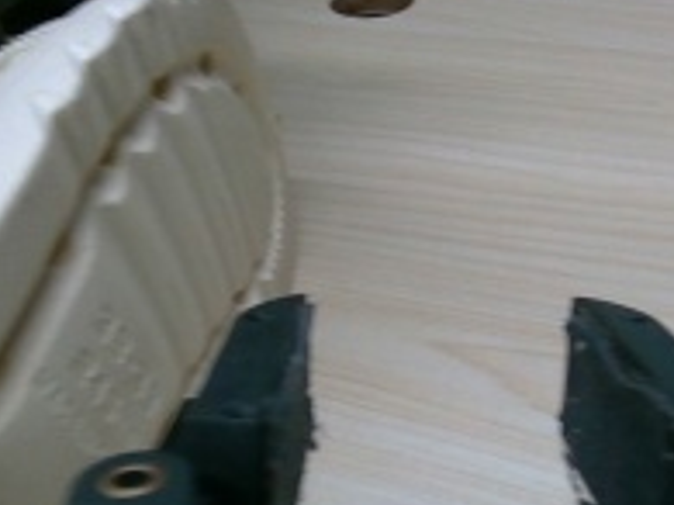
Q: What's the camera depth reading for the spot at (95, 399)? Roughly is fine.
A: 6 inches
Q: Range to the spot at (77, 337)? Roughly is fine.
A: 6 inches
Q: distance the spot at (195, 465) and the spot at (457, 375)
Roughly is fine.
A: 6 inches
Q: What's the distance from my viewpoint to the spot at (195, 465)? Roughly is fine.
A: 3 inches
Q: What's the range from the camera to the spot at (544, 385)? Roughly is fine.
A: 8 inches
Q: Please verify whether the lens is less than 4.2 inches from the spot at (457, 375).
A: No
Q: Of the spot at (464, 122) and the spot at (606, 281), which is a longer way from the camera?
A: The spot at (464, 122)
